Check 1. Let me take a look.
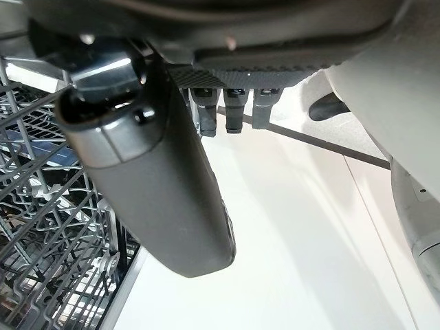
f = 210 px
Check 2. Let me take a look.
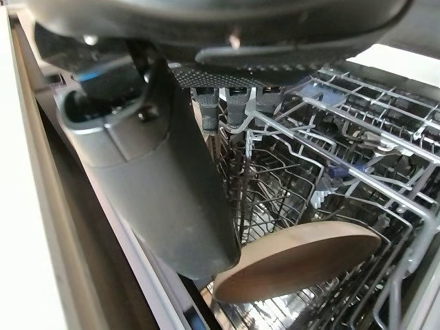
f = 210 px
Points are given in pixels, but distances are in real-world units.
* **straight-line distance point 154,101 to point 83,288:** 13cm
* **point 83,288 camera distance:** 13cm
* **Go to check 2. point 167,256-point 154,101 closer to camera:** Point 154,101
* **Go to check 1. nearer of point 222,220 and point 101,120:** Point 101,120
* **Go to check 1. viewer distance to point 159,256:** 7cm
